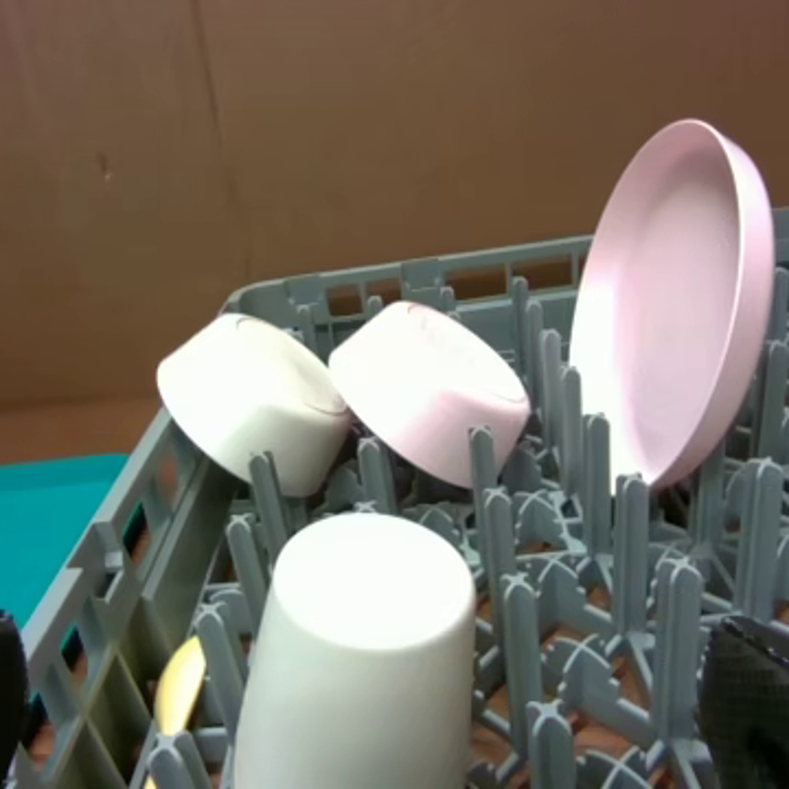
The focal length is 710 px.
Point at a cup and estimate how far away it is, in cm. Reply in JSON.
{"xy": [356, 704], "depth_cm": 18.3}
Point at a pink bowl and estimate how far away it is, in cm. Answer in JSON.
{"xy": [678, 275], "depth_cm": 37.0}
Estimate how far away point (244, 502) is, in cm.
43.6
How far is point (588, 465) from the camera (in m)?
0.328
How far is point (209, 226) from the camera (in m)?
0.588
